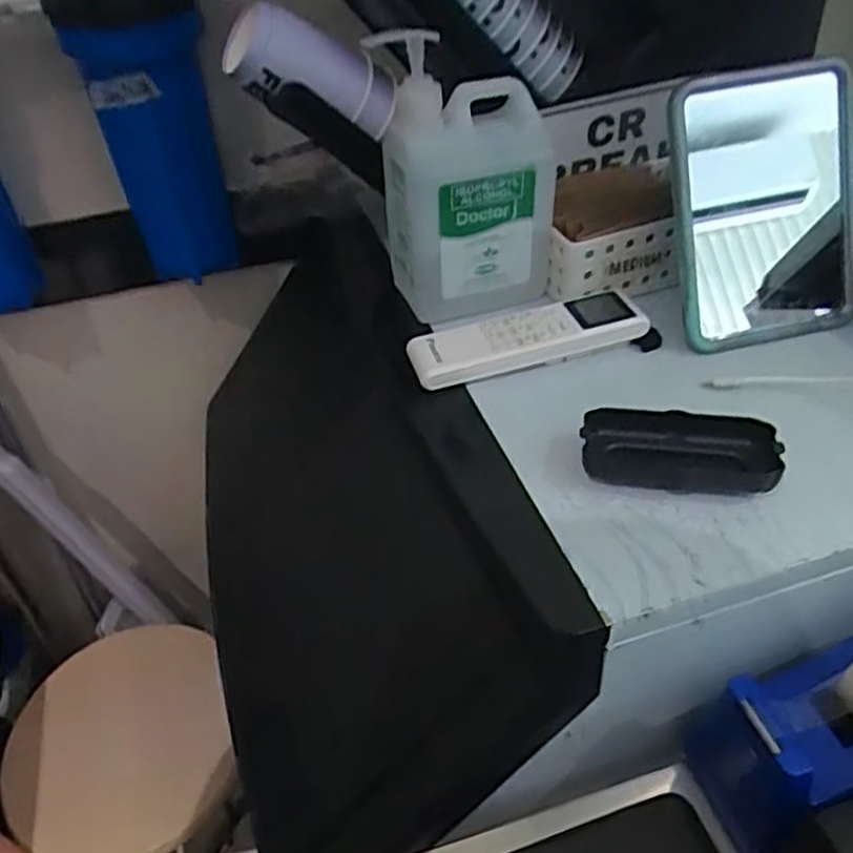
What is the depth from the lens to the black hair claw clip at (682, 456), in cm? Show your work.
Edges: (583, 442), (783, 462)
Real size parallel to the image plane ≈ 12.3 cm
Apparent size = sqrt((783 - 583)^2 + (462 - 442)^2) = 201 px
Focal length ≈ 750 px
Distance from the camera = focal length * real size / apparent size = 750 * 12.3 / 201 = 45.9 cm
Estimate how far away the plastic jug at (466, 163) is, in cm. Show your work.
Edges: (426, 29), (465, 318)
Real size parallel to the image plane ≈ 22.5 cm
Apparent size = sqrt((465 - 426)^2 + (318 - 29)^2) = 292 px
Distance from the camera = focal length * real size / apparent size = 750 * 22.5 / 292 = 57.8 cm
